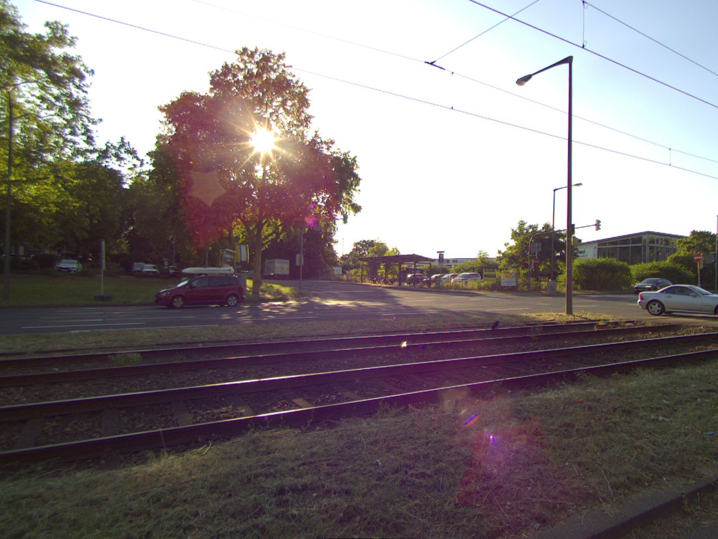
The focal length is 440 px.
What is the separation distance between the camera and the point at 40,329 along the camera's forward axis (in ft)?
37.5

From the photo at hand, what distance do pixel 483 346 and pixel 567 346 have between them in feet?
5.77

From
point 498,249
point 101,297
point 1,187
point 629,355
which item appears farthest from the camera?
point 498,249

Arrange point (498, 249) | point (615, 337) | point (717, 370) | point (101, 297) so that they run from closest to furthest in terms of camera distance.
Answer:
1. point (717, 370)
2. point (615, 337)
3. point (101, 297)
4. point (498, 249)

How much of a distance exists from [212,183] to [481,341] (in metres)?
31.2

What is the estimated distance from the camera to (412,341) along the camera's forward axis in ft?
35.0

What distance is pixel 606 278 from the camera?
5067 centimetres

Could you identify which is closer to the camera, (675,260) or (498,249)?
(498,249)

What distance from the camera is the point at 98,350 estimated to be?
8.01 m

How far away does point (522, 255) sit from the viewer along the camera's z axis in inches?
1864

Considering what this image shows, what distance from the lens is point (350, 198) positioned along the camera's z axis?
1838 inches

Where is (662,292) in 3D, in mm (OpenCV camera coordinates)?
(12938, 954, 18665)

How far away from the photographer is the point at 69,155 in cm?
2824

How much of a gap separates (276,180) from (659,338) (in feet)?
131

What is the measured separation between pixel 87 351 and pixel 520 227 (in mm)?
46703

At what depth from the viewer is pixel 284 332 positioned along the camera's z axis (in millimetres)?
10546

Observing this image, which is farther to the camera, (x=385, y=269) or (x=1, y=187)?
(x=385, y=269)

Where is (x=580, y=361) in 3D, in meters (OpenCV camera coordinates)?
(4.08, 1.63, 8.09)

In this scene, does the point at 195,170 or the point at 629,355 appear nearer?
the point at 629,355

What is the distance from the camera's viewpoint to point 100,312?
16.6 metres

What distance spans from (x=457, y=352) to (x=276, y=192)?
104 feet

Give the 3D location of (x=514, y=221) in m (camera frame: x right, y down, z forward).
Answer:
(17.43, -5.15, 49.25)

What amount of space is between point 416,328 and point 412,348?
3.23 metres
